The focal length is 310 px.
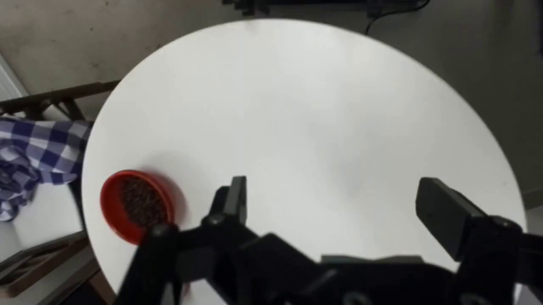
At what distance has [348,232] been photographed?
1.940ft

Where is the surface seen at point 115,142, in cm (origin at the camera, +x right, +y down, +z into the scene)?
(-33.9, -2.5, 66.7)

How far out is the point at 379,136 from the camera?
52.4 centimetres

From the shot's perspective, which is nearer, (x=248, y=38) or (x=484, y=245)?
(x=484, y=245)

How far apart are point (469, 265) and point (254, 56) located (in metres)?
0.503

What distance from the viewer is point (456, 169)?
50.7 centimetres

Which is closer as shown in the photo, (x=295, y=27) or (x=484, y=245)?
(x=484, y=245)

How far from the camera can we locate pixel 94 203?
739mm

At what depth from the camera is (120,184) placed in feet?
2.140

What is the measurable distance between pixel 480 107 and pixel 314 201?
88.4 cm

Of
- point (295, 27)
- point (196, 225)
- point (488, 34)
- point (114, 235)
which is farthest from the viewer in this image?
point (488, 34)

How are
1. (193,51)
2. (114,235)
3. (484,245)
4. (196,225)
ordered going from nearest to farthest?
1. (484,245)
2. (193,51)
3. (196,225)
4. (114,235)

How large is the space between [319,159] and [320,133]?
0.163 ft

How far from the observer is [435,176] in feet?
1.700

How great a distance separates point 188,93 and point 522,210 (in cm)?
60.3

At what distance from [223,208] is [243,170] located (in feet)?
1.578

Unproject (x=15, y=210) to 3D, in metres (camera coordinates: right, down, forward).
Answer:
(-0.872, 0.191, 1.053)

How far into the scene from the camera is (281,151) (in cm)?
57.7

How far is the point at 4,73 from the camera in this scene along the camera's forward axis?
5.222ft

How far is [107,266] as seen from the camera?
0.796 m

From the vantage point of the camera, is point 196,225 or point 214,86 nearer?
point 214,86

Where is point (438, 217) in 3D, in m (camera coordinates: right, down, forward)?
(0.075, 0.029, 0.141)
